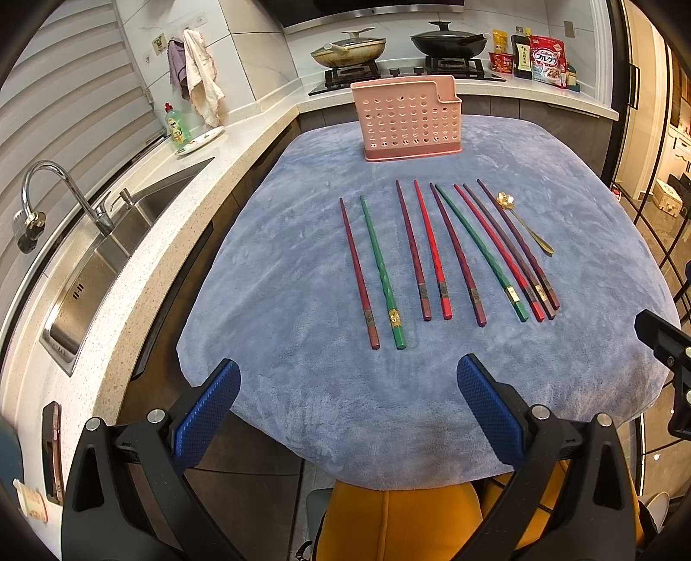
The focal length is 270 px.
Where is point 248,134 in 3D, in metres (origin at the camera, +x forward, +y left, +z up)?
(0.615, 0.267, 0.399)

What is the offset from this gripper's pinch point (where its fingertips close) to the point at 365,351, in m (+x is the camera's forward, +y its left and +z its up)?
(0.101, -0.017, -0.029)

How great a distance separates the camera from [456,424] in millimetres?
174

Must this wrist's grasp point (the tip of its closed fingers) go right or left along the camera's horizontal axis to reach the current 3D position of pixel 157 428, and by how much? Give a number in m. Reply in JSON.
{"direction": "left", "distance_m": 0.058}

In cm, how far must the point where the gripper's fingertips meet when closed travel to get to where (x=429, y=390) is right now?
11.0

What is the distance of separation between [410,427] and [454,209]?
26.7 centimetres

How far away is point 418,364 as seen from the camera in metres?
0.213

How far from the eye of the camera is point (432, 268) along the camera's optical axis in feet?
0.897

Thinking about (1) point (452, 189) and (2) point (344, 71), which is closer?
(1) point (452, 189)

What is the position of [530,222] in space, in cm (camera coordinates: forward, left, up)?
(28.5, -24.4, 7.6)

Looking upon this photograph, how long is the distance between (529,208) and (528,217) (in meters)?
0.021

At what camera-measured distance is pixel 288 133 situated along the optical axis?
72.0 cm

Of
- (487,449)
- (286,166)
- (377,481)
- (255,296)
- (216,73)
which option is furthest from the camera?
(216,73)

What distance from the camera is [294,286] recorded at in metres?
0.295

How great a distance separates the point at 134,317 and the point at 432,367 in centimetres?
34.6

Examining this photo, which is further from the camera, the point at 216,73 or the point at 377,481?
the point at 216,73

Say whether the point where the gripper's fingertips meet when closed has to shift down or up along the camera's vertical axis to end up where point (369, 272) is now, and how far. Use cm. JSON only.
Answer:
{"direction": "up", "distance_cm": 4.3}

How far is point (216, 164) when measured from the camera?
505mm

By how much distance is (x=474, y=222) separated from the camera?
11.99 inches

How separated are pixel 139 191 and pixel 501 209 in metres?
0.985

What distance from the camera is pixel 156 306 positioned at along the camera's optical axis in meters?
0.294

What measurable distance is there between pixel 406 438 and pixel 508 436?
0.458ft

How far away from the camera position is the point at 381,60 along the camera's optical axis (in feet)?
3.295

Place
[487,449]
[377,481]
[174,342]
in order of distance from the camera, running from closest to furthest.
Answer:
[487,449]
[377,481]
[174,342]

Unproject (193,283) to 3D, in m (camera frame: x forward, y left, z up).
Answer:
(0.374, 0.243, -0.005)

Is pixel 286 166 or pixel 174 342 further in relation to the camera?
pixel 286 166

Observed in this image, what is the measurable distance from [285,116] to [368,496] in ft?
2.952
